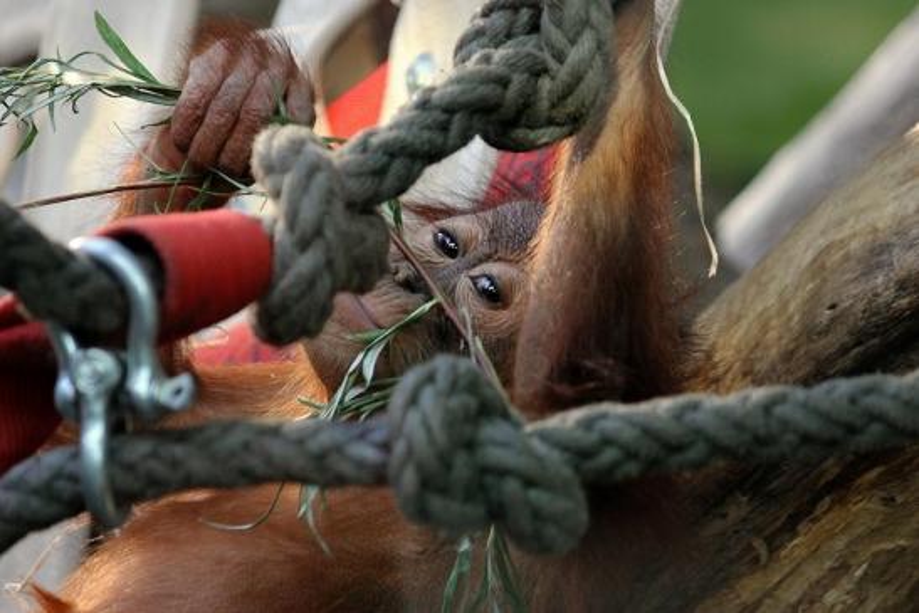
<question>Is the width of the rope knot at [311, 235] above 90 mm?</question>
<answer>No.</answer>
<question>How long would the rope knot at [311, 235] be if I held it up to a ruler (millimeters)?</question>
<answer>Roughly 90 mm.</answer>
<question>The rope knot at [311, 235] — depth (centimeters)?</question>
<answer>Roughly 94.3 cm.</answer>
